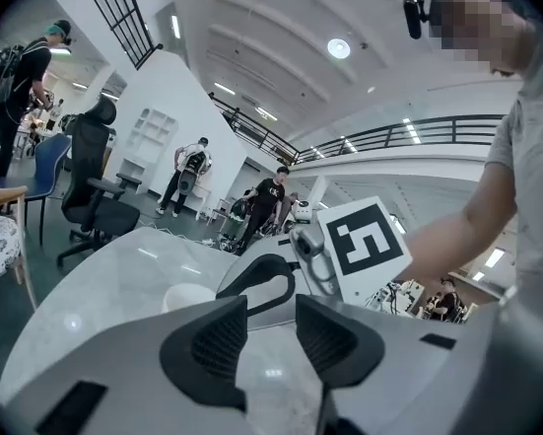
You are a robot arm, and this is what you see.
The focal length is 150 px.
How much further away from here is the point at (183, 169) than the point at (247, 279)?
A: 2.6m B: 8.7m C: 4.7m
A

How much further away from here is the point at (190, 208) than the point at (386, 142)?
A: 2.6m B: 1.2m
B

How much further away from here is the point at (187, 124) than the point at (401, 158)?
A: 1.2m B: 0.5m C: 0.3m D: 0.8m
A

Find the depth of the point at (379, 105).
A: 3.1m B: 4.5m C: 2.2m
A

